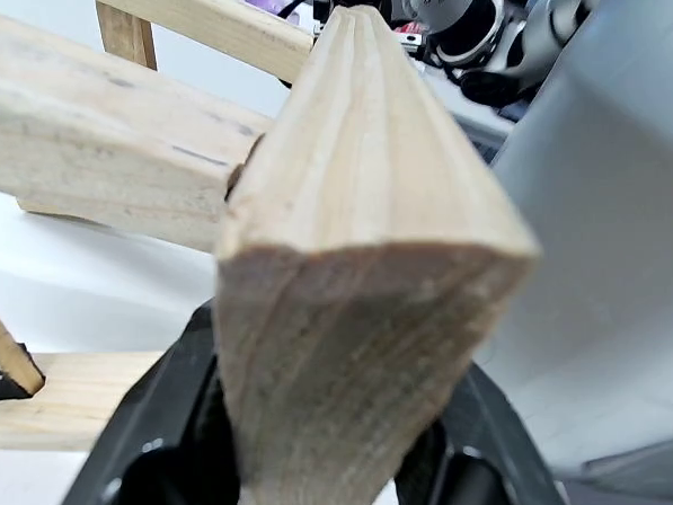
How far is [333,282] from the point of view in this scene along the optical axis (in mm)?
97

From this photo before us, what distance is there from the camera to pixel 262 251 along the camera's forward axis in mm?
93

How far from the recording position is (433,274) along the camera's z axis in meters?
0.098

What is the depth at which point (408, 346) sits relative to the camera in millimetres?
102

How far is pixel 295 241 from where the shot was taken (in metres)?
0.093

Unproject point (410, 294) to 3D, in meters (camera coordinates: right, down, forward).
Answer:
(0.021, 0.012, 0.099)

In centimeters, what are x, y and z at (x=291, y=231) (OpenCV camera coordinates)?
(-1.3, -0.6, 9.5)

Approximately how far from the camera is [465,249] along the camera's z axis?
0.096 metres

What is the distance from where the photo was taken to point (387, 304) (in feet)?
0.325

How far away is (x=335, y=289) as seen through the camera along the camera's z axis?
97mm

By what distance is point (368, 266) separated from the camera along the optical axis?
0.316 ft
